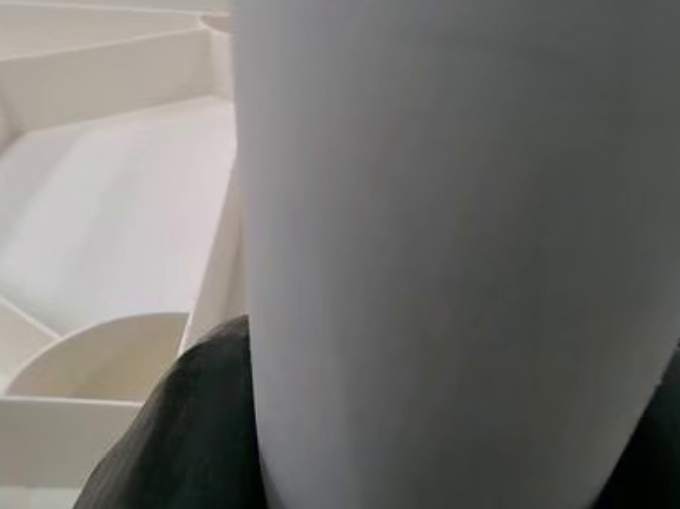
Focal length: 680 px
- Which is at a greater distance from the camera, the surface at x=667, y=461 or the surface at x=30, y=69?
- the surface at x=30, y=69
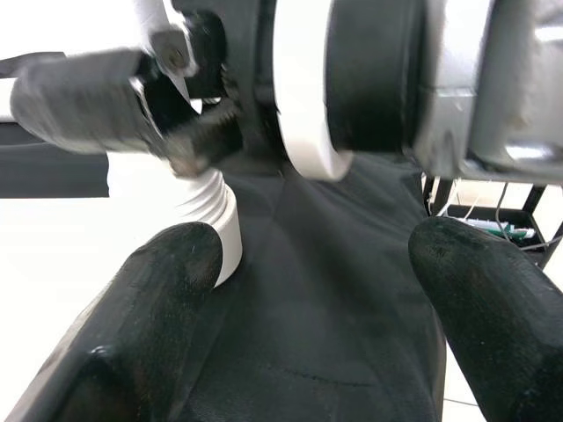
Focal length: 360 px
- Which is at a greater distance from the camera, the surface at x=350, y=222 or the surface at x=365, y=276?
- the surface at x=350, y=222
